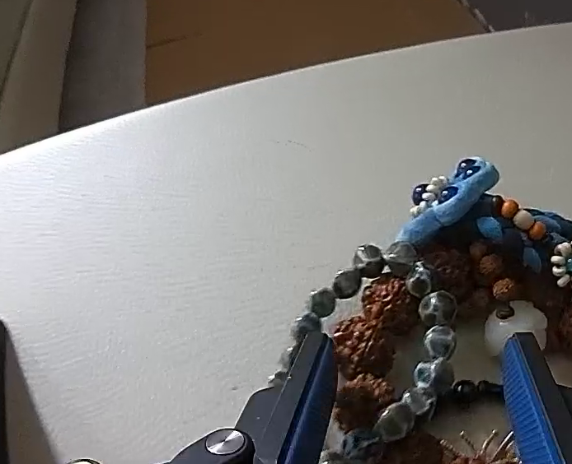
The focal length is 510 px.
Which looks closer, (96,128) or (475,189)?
(475,189)

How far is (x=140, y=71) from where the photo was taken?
95.9 centimetres

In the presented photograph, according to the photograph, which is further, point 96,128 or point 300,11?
point 300,11

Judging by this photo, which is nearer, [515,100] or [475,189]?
[475,189]

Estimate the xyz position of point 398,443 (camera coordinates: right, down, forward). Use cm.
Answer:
(2.5, 5.2, 11.4)

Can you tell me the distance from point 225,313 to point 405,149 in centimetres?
9.2

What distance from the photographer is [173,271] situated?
0.175 metres

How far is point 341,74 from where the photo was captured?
218mm

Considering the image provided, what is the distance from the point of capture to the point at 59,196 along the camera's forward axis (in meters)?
0.201

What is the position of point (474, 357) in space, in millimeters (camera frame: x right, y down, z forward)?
(55, 38, 141)

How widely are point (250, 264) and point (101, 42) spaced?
1059 millimetres

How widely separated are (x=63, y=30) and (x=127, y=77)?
172 mm

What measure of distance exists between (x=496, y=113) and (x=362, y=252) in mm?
96

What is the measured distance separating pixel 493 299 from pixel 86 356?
133 mm

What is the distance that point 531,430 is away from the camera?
7.8 cm

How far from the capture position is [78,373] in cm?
15.9

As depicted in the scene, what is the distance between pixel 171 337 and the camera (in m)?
0.162

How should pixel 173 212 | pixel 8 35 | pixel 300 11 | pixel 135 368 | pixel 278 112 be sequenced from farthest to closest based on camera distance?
1. pixel 300 11
2. pixel 8 35
3. pixel 278 112
4. pixel 173 212
5. pixel 135 368

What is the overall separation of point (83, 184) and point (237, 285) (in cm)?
8.6

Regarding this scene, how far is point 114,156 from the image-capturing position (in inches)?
8.21

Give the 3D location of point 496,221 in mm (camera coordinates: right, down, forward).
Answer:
(57, -3, 131)

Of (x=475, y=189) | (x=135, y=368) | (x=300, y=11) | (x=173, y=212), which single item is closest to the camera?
(x=475, y=189)

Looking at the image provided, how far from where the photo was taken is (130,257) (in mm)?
180
